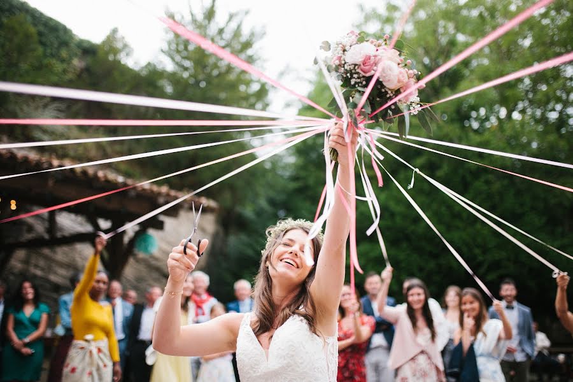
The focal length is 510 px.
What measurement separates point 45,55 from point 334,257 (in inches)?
519

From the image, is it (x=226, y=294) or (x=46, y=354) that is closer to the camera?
(x=46, y=354)

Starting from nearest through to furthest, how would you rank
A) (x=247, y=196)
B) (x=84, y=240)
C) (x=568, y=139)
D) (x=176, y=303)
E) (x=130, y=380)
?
1. (x=176, y=303)
2. (x=130, y=380)
3. (x=84, y=240)
4. (x=568, y=139)
5. (x=247, y=196)

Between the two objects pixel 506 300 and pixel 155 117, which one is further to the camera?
pixel 155 117

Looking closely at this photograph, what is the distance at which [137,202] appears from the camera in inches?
297

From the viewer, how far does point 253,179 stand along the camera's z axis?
55.5 feet

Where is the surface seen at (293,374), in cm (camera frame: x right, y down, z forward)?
(3, 73, 203)

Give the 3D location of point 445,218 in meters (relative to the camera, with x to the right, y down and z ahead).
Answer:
(3.81, 0.65, 12.20)

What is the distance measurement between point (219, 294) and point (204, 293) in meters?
9.52

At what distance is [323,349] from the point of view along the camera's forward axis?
213cm

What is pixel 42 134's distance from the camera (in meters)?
11.7

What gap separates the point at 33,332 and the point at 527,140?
10.5m

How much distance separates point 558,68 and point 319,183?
7.06m

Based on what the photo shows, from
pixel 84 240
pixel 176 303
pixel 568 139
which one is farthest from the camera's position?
pixel 568 139

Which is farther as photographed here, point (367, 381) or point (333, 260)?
point (367, 381)

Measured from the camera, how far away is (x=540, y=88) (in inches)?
481

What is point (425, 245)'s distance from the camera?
12.6 metres

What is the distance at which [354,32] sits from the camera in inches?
89.4

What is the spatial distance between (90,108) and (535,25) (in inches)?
474

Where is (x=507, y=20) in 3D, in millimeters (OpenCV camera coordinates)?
(5238, -4032, 12086)

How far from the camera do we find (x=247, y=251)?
15.8m

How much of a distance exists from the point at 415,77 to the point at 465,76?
509 inches

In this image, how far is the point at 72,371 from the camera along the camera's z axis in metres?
5.05
